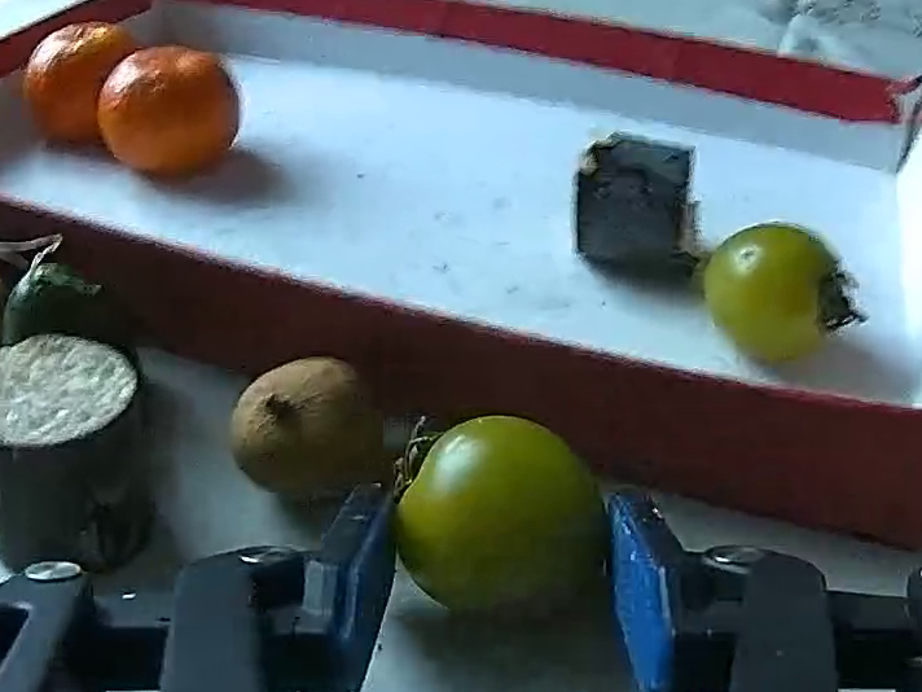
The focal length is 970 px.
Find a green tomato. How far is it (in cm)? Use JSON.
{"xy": [775, 290], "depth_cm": 21.5}
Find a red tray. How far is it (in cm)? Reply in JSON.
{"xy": [509, 381], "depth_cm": 18.4}
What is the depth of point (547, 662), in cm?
15.6
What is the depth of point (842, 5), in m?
0.53
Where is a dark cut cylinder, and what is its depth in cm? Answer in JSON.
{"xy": [56, 446], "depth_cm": 14.6}
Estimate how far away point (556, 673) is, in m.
0.15
